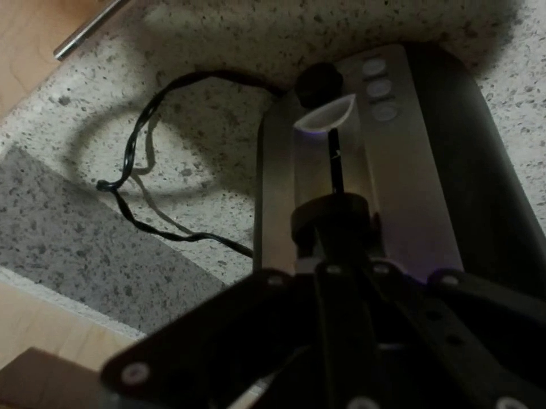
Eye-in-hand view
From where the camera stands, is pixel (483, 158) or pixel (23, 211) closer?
pixel (483, 158)

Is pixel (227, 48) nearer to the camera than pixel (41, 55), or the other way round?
pixel (227, 48)

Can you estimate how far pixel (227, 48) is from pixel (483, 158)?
17.1 centimeters

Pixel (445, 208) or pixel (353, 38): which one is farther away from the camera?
pixel (353, 38)

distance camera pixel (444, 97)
22.5 centimeters

